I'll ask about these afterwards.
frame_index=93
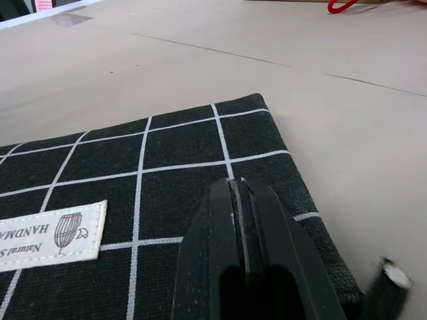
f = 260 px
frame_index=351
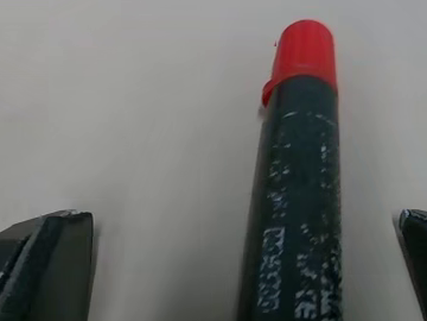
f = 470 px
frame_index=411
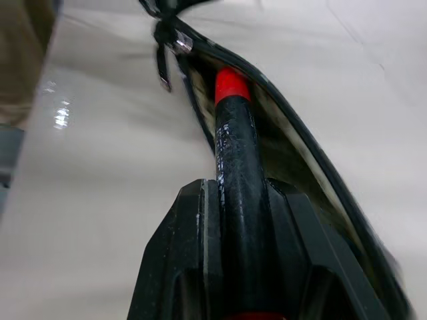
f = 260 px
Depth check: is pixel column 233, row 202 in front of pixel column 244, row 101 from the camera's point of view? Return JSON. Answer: {"answer": true}
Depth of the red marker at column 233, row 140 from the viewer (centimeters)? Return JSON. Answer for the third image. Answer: {"answer_cm": 9.7}
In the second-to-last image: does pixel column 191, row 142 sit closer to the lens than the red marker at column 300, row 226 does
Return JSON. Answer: {"answer": false}
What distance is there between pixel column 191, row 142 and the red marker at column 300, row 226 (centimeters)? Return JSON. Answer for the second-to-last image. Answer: {"answer_cm": 4.5}
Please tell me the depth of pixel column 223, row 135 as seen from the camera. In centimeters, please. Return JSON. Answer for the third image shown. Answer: {"answer_cm": 10.2}
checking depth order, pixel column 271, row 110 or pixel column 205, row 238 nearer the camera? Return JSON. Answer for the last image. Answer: {"answer": "pixel column 205, row 238"}
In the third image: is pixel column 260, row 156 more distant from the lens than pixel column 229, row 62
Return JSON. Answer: {"answer": false}
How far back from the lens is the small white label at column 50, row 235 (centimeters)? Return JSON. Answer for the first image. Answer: {"answer_cm": 11.2}
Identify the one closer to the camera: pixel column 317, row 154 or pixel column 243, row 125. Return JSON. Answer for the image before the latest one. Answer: {"answer": "pixel column 317, row 154"}
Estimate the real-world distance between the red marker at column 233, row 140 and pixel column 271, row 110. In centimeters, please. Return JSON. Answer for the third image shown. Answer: {"answer_cm": 2.9}
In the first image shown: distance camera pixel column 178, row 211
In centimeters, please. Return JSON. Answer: {"answer_cm": 10.9}
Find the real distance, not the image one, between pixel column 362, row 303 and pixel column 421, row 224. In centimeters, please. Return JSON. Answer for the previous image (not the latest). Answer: {"answer_cm": 1.9}
